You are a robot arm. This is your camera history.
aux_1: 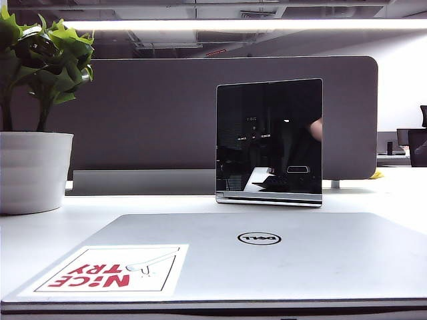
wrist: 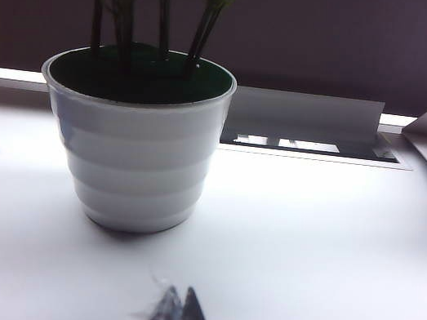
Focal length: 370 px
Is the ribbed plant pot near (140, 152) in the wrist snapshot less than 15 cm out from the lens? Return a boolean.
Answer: false
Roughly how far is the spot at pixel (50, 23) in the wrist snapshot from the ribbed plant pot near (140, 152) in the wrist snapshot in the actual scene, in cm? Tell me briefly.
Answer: Somewhere around 41.5 cm.
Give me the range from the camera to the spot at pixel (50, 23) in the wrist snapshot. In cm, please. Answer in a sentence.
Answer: The depth is 58.4 cm.
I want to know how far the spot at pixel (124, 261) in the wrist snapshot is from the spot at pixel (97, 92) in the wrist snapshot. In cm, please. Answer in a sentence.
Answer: I get 14.5 cm.
